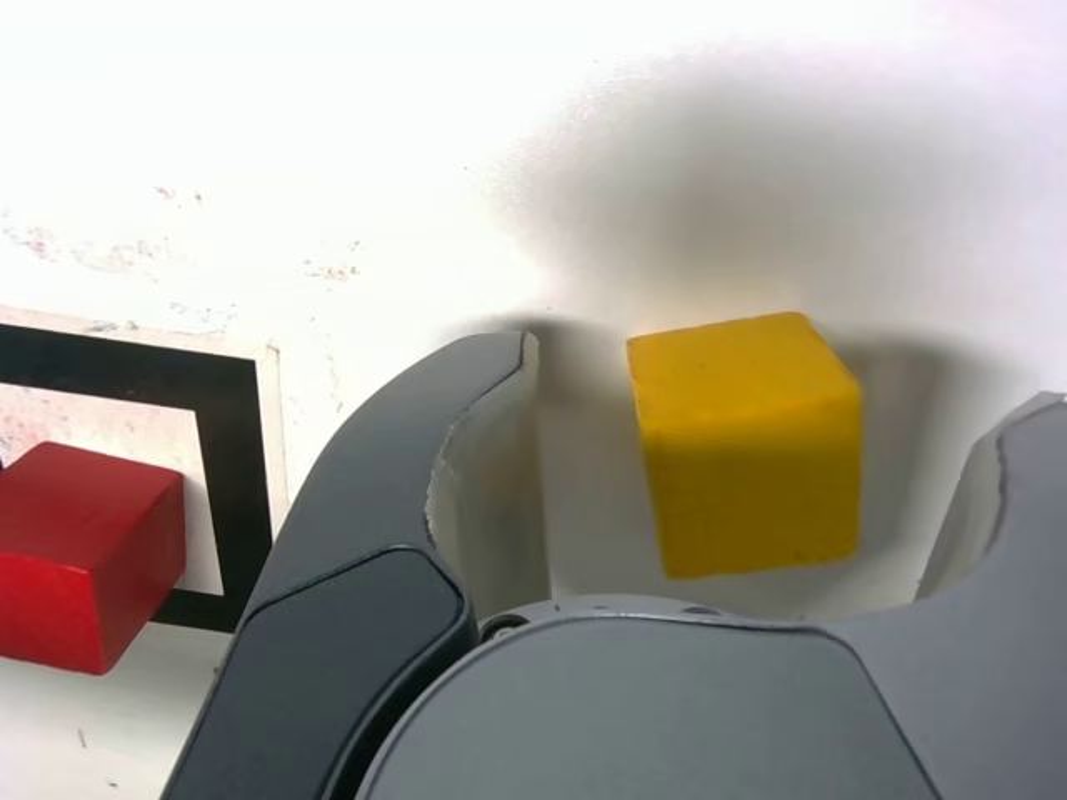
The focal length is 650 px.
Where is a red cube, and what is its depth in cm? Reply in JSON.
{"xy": [84, 550], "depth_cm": 15.7}
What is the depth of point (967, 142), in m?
0.13
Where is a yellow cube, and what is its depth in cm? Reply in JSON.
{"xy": [746, 437], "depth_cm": 12.1}
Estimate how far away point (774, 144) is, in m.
0.13
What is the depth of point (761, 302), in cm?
14.9
